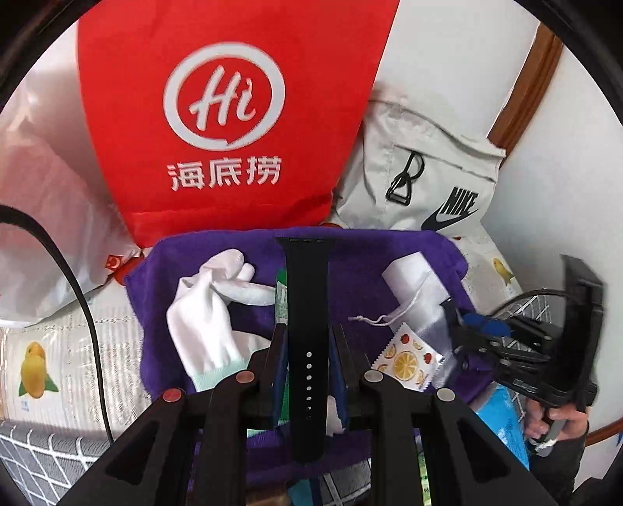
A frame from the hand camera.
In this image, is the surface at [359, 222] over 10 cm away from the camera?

Yes

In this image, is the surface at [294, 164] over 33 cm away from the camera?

No

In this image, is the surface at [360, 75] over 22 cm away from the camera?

No

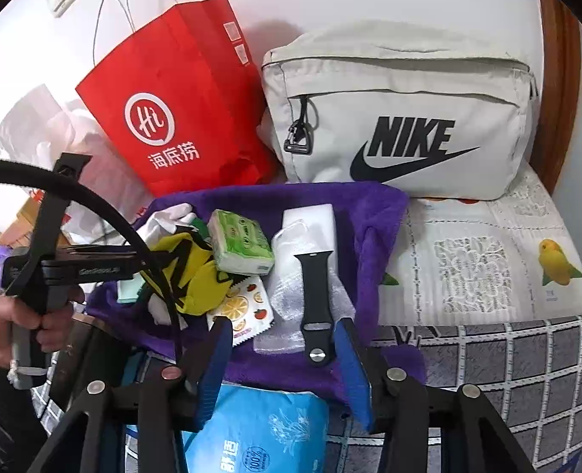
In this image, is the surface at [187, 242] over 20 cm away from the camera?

Yes

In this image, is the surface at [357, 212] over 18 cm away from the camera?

Yes

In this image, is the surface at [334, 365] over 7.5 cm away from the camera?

Yes

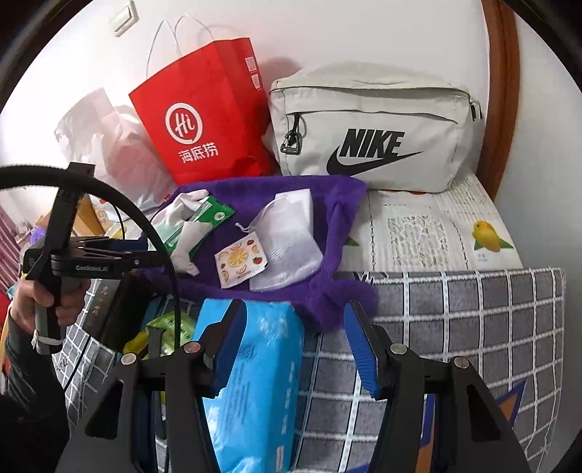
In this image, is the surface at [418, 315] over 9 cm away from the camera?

Yes

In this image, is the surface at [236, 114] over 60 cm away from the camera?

No

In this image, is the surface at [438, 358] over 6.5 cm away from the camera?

Yes

